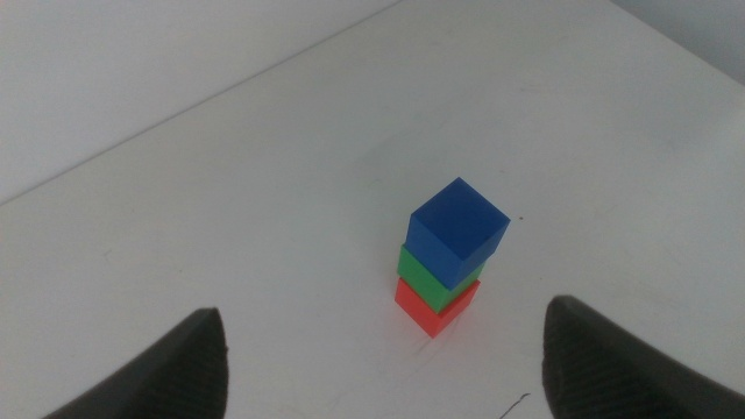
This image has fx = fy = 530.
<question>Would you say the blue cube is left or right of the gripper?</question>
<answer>The side of the gripper that the blue cube is on is the right.</answer>
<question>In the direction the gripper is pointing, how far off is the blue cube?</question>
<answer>Depth-wise, along the approach, the blue cube lies in front of the fingers by 231 millimeters.</answer>
